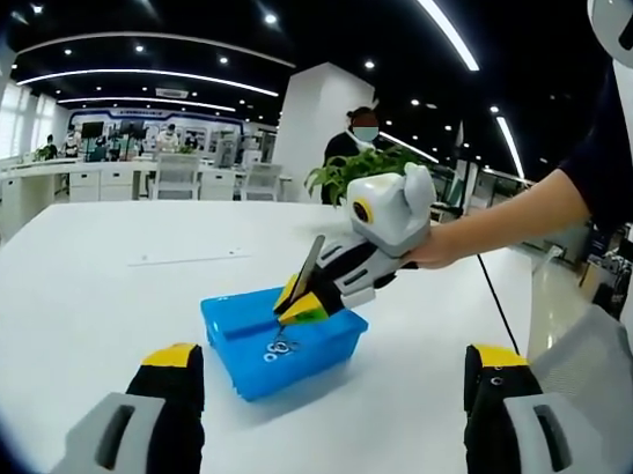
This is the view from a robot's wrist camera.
Pixel (x=485, y=56) has a depth from the camera of 1.80 m.
From the viewpoint, pixel (x=173, y=75) is farther than pixel (x=528, y=309) by approximately 3.07 m.
The distance from the camera to pixel (x=512, y=264) is 0.91 m.
